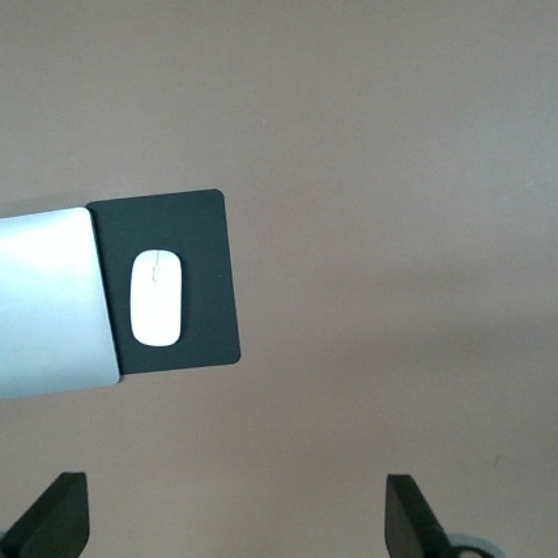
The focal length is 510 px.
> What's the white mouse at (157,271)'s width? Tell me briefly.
The white mouse at (157,271): about 5.7 cm.
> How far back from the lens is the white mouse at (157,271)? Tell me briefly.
57.9 cm from the camera.
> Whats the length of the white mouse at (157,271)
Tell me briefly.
11.1 cm end to end.
